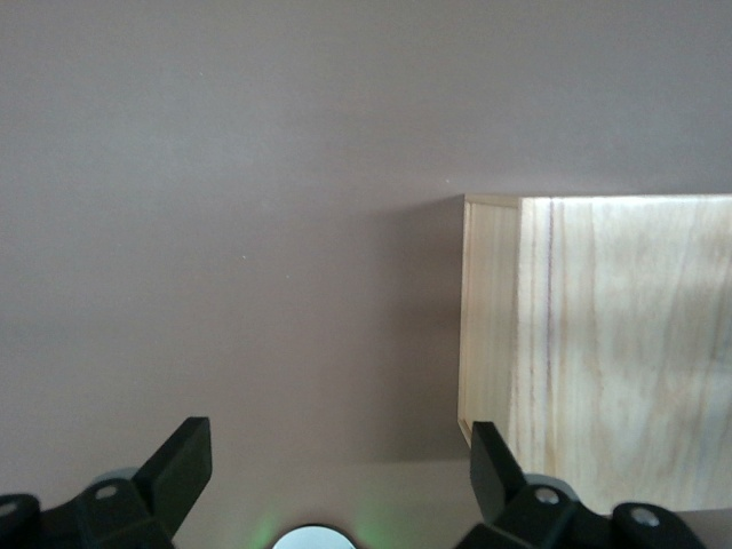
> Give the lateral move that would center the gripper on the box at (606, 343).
Right by 248mm
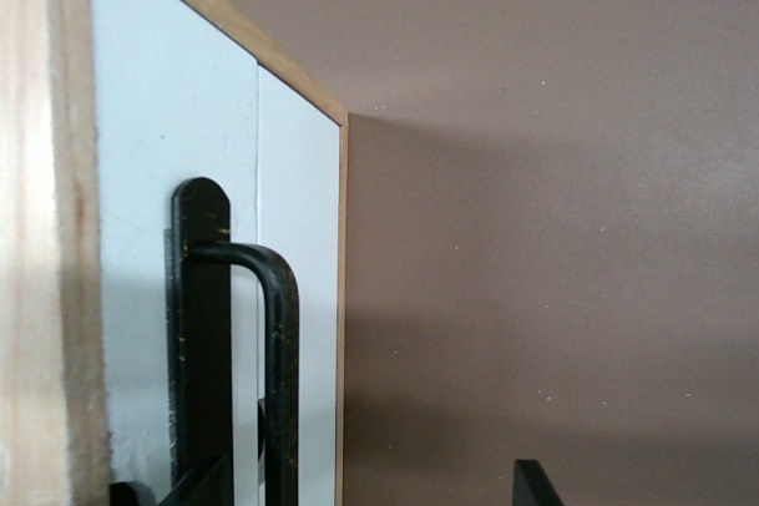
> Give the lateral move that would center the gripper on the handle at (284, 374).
Left by 27mm
